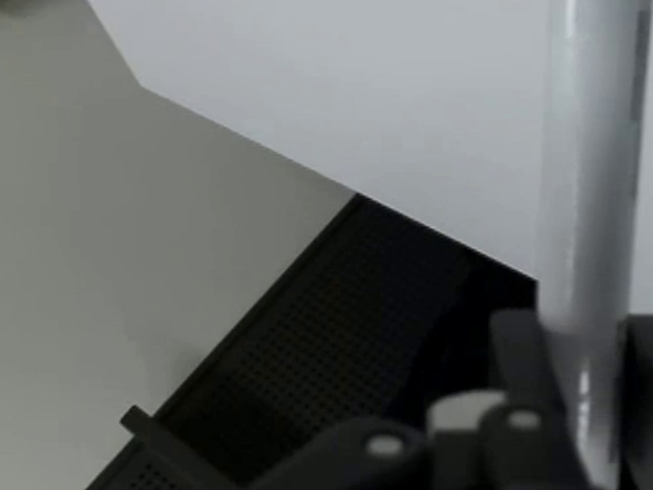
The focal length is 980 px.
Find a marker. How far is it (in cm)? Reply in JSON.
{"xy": [590, 122], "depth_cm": 14.6}
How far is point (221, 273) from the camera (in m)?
1.061
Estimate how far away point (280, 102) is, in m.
0.604
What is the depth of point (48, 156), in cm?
111.8
